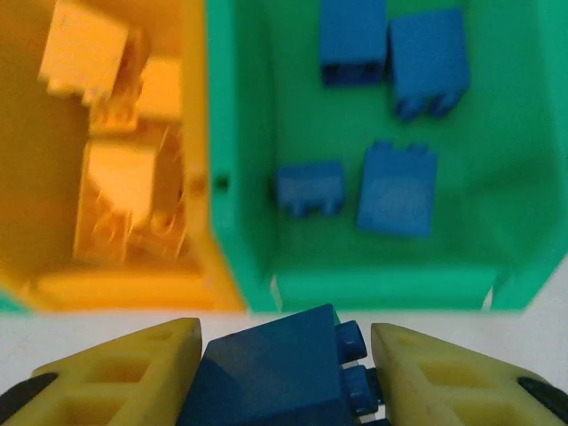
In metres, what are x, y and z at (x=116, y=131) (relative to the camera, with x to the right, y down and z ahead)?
(-0.099, -0.048, 0.207)

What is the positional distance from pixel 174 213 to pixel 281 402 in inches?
5.13

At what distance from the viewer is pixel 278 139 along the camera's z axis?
0.197 m

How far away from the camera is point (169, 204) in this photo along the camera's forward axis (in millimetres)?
173

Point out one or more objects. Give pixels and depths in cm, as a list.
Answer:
- gripped blue lego (276, 374): 7.7 cm

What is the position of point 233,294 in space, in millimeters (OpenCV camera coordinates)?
(-21, 36, 154)

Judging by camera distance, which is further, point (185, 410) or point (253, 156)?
point (253, 156)

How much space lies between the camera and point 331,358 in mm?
76

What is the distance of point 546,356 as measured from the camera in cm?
17.1

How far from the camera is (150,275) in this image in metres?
0.164

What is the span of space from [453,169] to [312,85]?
0.088 meters

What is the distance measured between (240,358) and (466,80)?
5.84 inches

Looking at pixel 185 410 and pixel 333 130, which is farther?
pixel 333 130

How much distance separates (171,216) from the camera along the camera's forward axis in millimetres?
180

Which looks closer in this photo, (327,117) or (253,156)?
(253,156)

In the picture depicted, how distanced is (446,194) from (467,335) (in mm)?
74

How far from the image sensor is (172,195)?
0.574 ft

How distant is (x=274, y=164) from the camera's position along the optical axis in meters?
0.188
